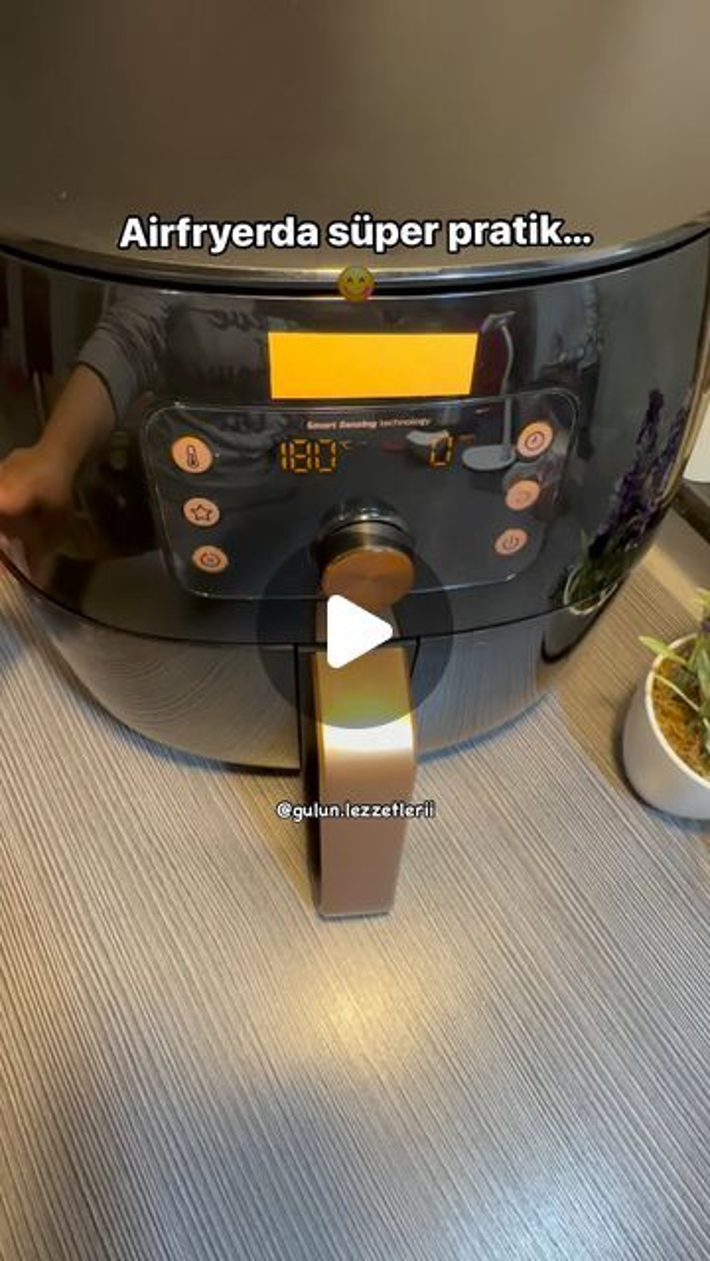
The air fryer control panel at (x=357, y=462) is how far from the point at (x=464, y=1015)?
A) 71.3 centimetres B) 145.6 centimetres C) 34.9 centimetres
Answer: C)
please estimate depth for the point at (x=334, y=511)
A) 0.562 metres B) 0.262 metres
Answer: A)
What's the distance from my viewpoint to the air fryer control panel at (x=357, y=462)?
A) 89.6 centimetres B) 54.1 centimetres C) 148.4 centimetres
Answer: B)
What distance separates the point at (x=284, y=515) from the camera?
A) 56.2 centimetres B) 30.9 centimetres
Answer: A)
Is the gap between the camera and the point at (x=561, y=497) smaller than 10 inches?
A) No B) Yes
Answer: A)
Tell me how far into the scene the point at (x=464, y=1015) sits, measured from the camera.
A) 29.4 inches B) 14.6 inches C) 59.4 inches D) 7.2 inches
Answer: A)
